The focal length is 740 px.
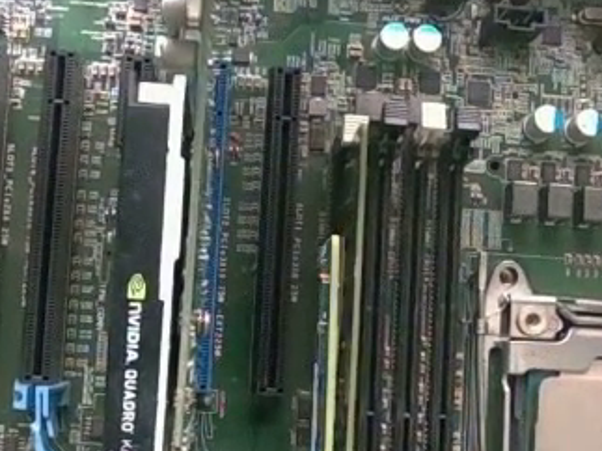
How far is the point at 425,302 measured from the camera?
0.208 m

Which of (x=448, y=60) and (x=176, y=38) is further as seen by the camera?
(x=448, y=60)

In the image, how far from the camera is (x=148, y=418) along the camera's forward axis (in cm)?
13.1

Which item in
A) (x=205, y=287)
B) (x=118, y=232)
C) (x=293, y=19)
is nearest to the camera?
(x=118, y=232)

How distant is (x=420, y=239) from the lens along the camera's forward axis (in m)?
0.210

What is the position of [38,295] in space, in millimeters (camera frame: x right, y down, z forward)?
(-69, 18, 191)

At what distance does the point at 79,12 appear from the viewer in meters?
0.213

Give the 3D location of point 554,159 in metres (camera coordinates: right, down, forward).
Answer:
(0.074, -0.019, 0.222)

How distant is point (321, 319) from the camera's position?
20.4cm

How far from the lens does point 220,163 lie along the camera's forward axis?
0.689 ft

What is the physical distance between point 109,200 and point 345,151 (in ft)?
0.219

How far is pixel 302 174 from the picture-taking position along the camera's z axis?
0.697 ft

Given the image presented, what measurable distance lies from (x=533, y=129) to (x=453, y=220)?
0.118ft

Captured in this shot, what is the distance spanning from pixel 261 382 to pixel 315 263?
37mm

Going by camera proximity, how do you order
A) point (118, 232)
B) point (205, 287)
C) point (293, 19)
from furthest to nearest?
point (293, 19) > point (205, 287) > point (118, 232)

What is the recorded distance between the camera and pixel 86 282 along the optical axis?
0.658ft

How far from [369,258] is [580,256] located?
6.3 centimetres

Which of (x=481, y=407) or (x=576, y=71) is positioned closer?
(x=481, y=407)

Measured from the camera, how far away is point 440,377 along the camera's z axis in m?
0.206

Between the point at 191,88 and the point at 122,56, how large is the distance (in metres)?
0.069

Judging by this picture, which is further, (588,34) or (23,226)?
(588,34)

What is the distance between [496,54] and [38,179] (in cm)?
13.7

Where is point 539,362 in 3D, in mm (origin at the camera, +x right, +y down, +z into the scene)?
(66, 38, 206)
